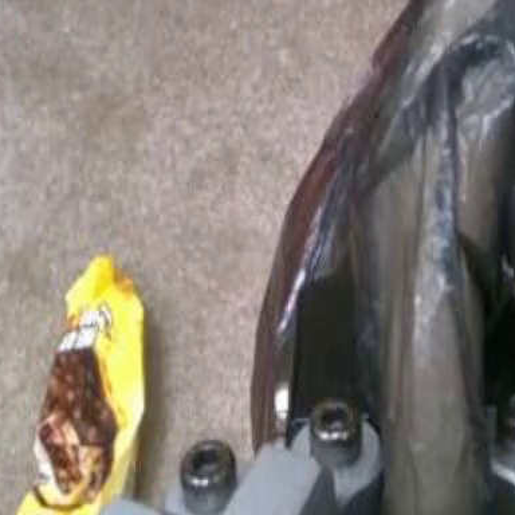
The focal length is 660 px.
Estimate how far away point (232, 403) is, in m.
0.436
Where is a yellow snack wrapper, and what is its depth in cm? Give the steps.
Location: (93, 408)
Edge pixels: (33, 447), (132, 477)
Span in pixels = √((132 - 33)² + (477 - 447)²) = 103 px
Physical span ≈ 5.5 cm
Distance from the camera = focal length × physical span / span in pixels = 660 × 5.5 / 103 = 35.2 cm
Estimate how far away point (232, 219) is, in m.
0.507
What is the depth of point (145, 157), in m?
0.527
